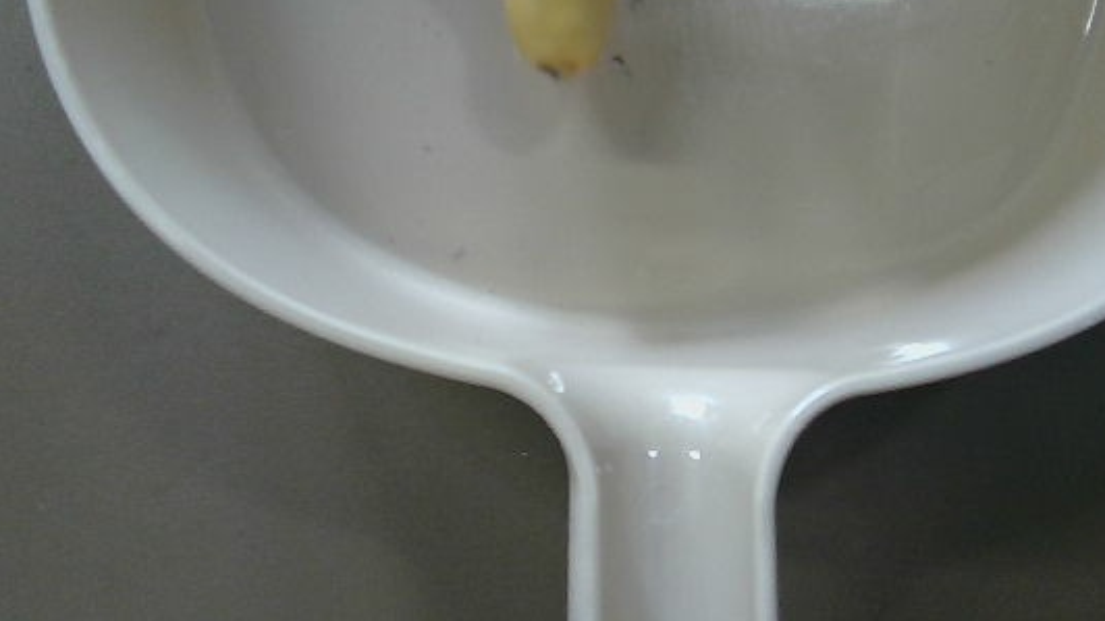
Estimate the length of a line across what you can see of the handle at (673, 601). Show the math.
Actual size ≈ 3.0 cm
Opposite edges: (570, 601), (775, 601)
Apparent size = 775 - 570 = 205 px
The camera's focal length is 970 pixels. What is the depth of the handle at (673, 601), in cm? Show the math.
Depth = focal length · actual size / apparent size = 970 · 3.0 / 205 = 14.2 cm
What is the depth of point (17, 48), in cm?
21.5
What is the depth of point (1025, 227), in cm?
19.6
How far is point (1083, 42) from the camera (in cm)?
20.3
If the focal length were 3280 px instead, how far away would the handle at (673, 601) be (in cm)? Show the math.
Depth = focal length · actual size / apparent size = 3280 · 3.0 / 205 = 48.0 cm
